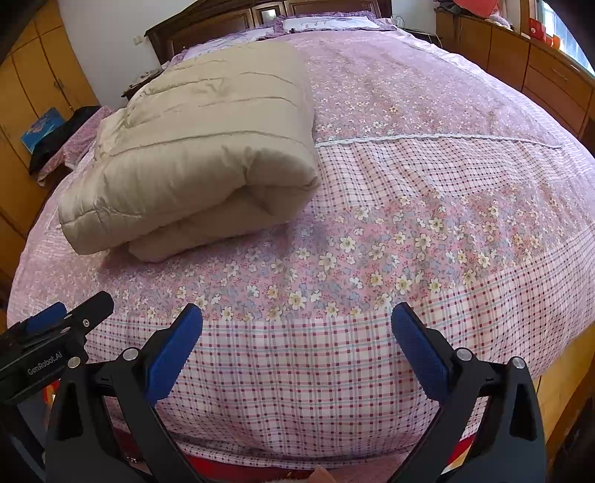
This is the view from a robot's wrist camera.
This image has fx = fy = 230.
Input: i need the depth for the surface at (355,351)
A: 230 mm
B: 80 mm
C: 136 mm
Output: C
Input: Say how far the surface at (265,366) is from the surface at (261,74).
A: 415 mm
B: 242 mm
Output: B
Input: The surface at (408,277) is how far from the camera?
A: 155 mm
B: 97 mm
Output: A
